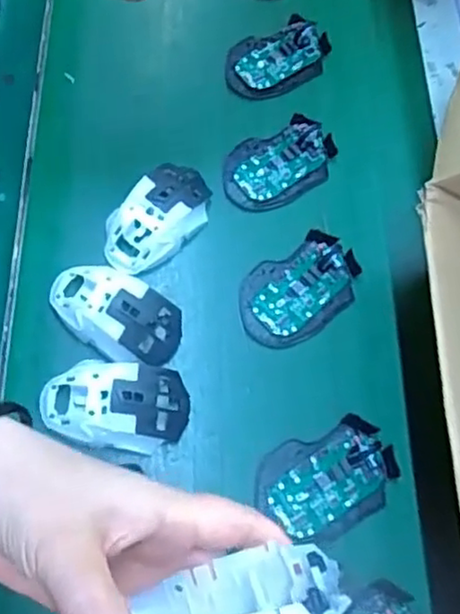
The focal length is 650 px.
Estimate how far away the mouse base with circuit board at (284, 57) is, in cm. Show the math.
Edges: (226, 84), (327, 37)
Actual span ≈ 11.5 cm
Span in pixels = √((327 − 226)² + (84 − 37)²) = 111 px
Distance = focal length × actual span ÷ span in pixels = 650 × 11.5 ÷ 111 = 67.3 cm
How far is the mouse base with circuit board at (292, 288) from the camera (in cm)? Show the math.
Edges: (244, 328), (354, 255)
Actual span ≈ 11.5 cm
Span in pixels = √((354 − 244)² + (328 − 255)²) = 132 px
Distance = focal length × actual span ÷ span in pixels = 650 × 11.5 ÷ 132 = 56.6 cm
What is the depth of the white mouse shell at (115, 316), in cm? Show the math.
Edges: (60, 273), (173, 357)
Actual span ≈ 11.8 cm
Span in pixels = √((173 − 60)² + (357 − 273)²) = 141 px
Distance = focal length × actual span ÷ span in pixels = 650 × 11.8 ÷ 141 = 54.4 cm
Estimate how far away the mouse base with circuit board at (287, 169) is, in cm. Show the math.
Edges: (225, 194), (333, 138)
Actual span ≈ 11.5 cm
Span in pixels = √((333 − 225)² + (194 − 138)²) = 122 px
Distance = focal length × actual span ÷ span in pixels = 650 × 11.5 ÷ 122 = 61.3 cm
